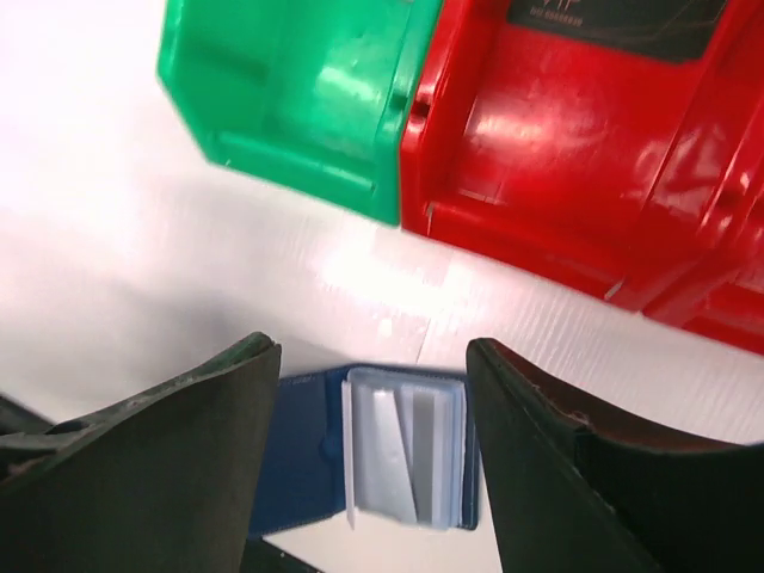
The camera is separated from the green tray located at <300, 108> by 265 mm.
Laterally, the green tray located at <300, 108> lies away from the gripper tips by 41 mm left.
